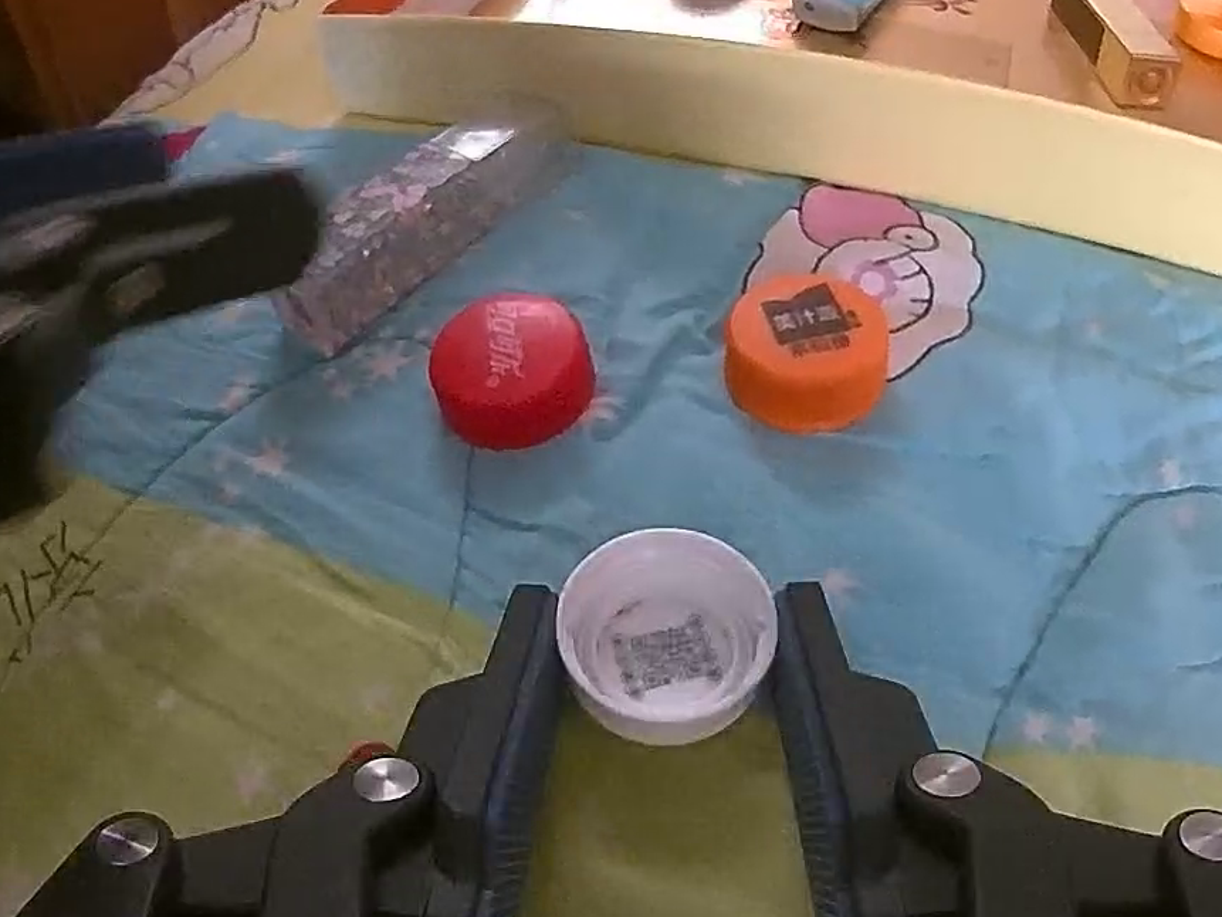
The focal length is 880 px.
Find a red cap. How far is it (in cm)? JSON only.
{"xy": [510, 368], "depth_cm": 15.4}
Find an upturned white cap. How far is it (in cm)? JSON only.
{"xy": [666, 663], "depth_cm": 11.4}
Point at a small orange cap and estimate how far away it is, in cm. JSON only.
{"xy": [1217, 27], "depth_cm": 24.1}
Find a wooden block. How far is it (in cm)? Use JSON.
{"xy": [1110, 31], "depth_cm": 21.9}
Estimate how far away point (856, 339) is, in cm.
15.1
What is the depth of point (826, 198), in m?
0.196
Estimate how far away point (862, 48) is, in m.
0.244
